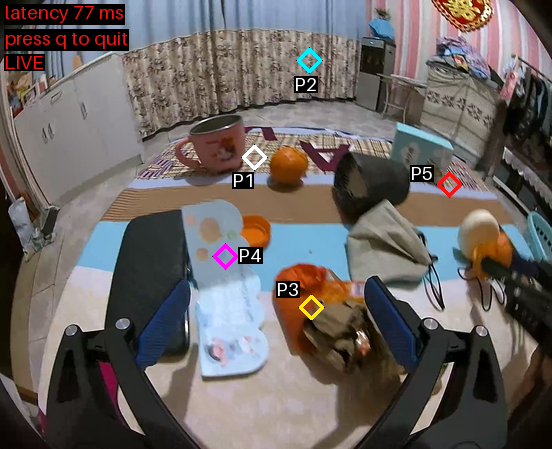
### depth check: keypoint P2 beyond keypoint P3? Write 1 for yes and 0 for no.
1

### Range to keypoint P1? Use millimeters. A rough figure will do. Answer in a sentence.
The z-distance from the camera to keypoint P1 is 327 mm.

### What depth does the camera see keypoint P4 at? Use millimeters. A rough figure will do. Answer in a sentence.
The camera sees keypoint P4 at a depth of 173 mm.

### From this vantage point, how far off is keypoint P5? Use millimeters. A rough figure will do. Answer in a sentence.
The camera's distance to keypoint P5 comes out to 285 mm.

